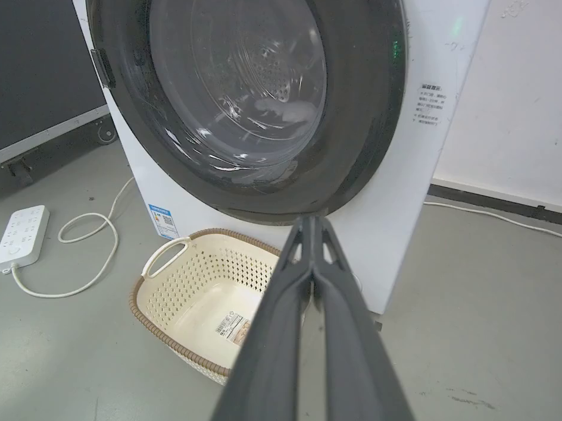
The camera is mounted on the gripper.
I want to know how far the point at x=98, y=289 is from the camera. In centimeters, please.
71.9 centimeters
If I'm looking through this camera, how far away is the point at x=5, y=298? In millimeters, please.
712 millimeters
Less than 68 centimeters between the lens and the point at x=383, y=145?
yes
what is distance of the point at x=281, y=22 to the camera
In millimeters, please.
376 millimeters
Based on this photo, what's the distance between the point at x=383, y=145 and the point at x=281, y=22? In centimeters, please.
21.2 centimeters
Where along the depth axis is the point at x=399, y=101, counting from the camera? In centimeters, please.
30.1 centimeters
